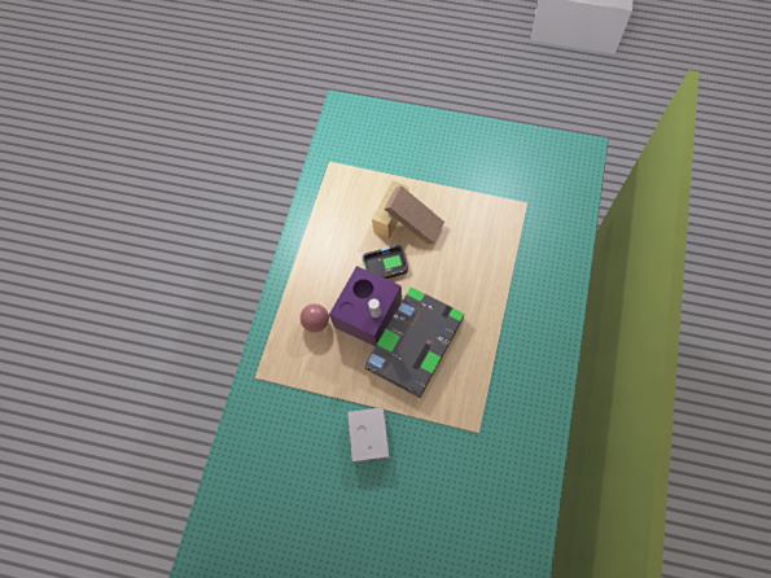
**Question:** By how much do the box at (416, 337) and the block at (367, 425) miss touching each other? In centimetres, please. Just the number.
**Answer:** 5.2

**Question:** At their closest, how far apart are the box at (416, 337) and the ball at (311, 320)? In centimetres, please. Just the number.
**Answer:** 10.5

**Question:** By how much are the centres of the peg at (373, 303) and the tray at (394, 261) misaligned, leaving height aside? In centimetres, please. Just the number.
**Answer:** 13.3

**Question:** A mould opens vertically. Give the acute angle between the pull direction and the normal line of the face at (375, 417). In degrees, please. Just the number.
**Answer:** 0

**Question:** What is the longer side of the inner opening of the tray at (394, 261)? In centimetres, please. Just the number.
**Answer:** 7.7

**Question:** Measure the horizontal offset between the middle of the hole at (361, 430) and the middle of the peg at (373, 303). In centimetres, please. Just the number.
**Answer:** 21.2

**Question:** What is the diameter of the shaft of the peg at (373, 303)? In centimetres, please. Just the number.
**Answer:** 1.8

